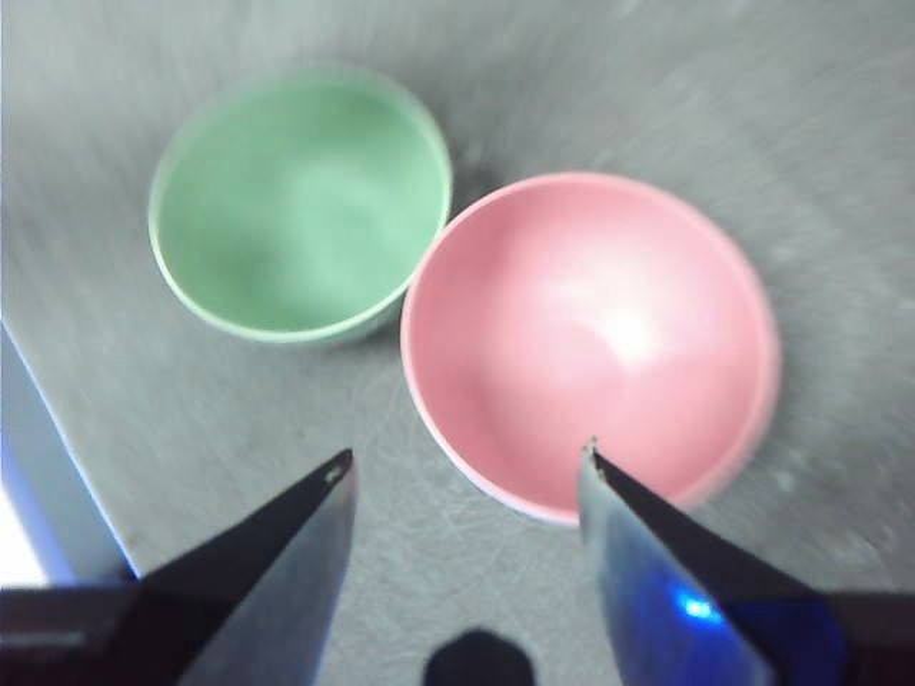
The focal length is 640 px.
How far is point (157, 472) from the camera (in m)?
0.35
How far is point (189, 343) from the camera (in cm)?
37.7
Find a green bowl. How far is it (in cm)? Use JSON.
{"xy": [300, 199], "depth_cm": 40.1}
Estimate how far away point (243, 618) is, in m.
0.08
